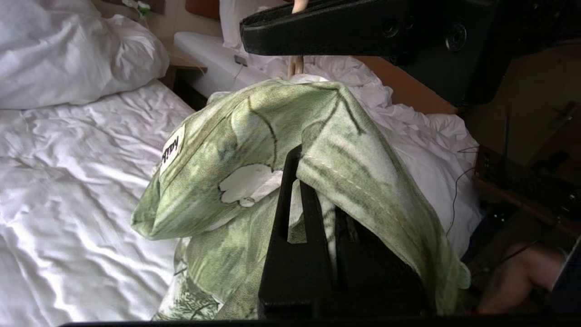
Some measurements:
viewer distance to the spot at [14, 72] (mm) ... 656
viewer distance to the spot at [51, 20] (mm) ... 711
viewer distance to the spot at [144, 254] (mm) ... 498
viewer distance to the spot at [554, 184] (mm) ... 1014
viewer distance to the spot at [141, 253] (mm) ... 497
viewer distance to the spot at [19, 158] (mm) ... 580
